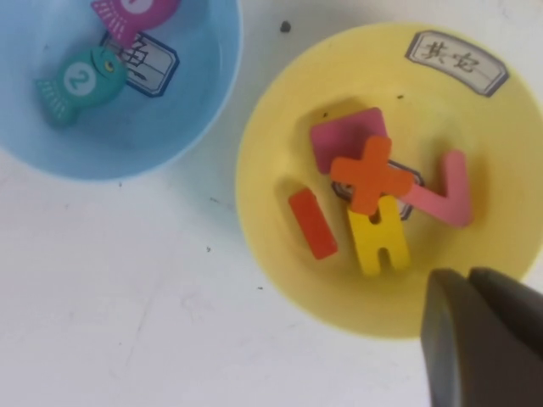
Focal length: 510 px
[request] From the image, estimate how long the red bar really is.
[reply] 3.3cm
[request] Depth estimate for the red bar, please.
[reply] 24.0cm
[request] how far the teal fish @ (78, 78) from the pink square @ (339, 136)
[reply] 12.5cm
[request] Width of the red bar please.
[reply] 1.2cm
